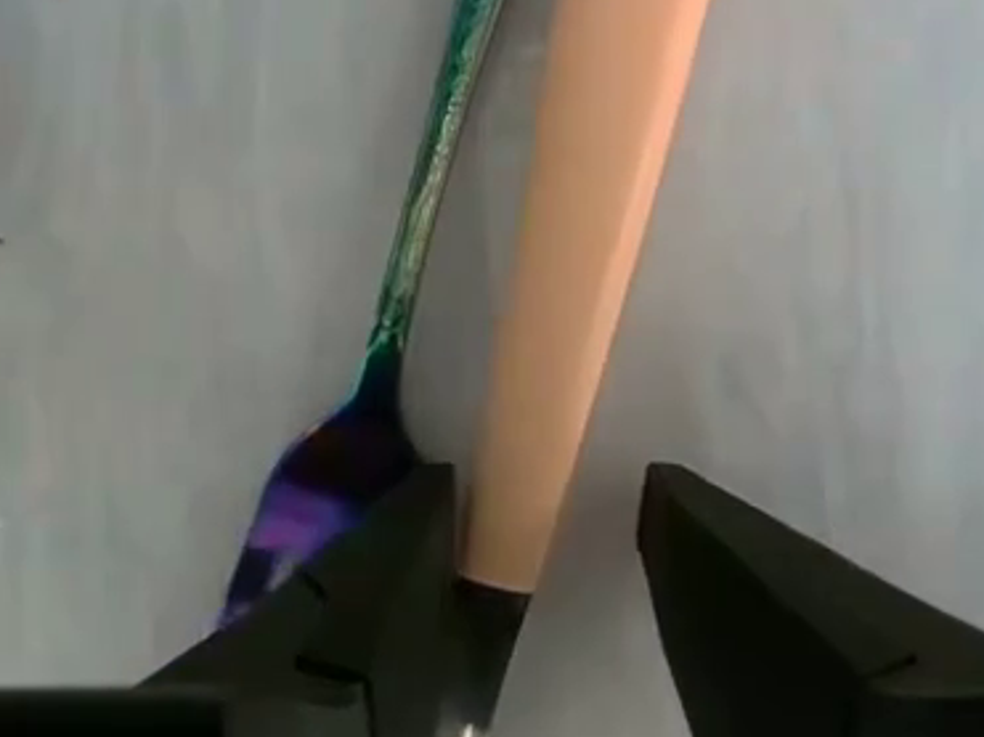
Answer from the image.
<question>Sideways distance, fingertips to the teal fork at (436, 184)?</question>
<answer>Left by 1.6 centimetres</answer>
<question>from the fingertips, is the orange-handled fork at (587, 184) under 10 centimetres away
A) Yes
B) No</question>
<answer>A) Yes</answer>
